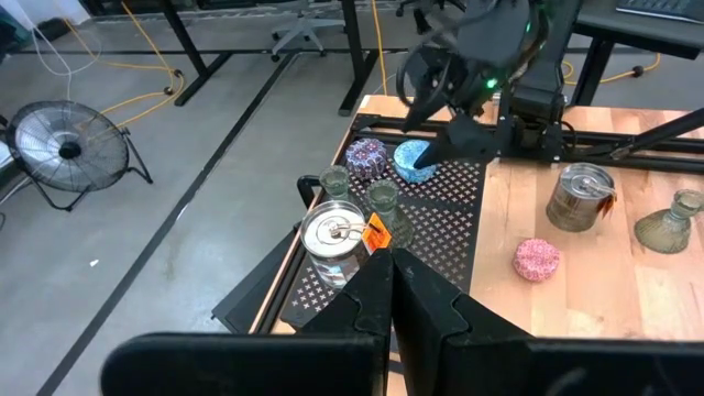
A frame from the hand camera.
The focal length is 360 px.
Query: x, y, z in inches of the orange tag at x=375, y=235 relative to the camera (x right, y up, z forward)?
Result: (0.9, -1.5, 16.1)
